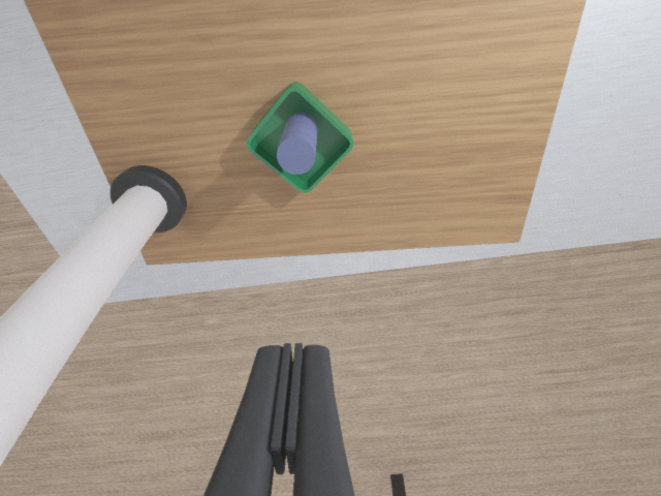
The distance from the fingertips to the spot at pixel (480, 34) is 40.6 cm.
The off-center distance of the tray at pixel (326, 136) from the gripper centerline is 0.7 cm right.
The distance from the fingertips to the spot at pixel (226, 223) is 43.1 cm.
